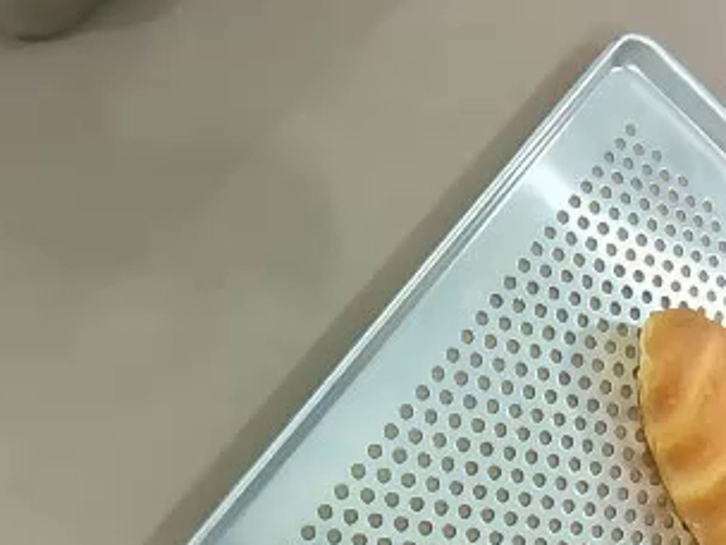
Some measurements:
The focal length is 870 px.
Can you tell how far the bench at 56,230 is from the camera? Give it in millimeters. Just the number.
259
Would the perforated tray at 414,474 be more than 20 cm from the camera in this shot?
yes
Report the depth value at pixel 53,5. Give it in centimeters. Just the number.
24.8
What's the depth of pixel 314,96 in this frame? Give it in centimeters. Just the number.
28.9
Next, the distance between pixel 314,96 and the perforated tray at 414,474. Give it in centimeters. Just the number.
12.9
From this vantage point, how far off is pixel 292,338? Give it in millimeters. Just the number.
268
